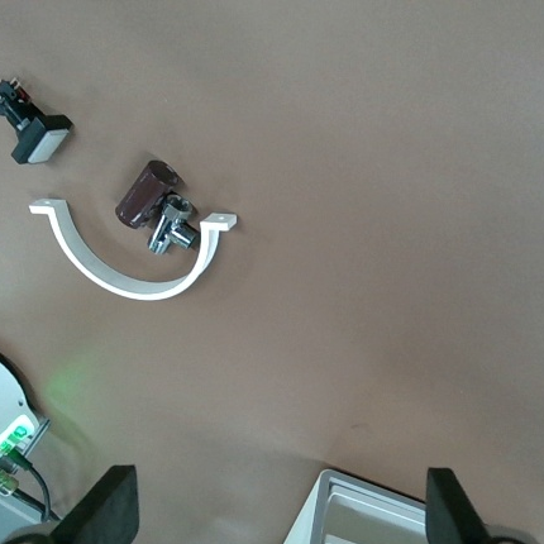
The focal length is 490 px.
What distance along the pointing axis separates the jaws from the white curved strip? Use inches. Return JSON.
=> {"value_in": 13.1}
What's the left-right and up-down distance between where the gripper is pointing and the white curved strip? Use inches. Return JSON. Use signs: + is right and up.
=> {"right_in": -8.6, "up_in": 3.2}
